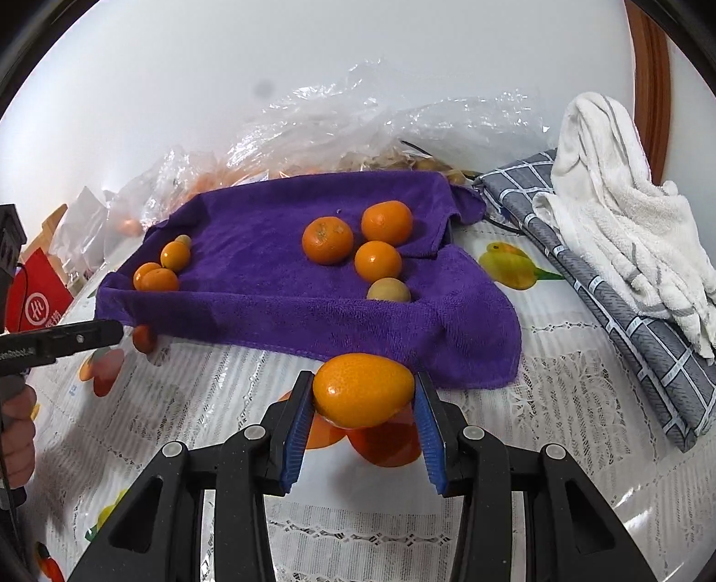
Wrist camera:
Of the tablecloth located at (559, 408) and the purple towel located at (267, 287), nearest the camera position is the tablecloth.
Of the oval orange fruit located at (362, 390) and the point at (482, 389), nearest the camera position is the oval orange fruit located at (362, 390).
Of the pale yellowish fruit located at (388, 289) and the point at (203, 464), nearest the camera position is the point at (203, 464).
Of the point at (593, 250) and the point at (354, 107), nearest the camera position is the point at (593, 250).
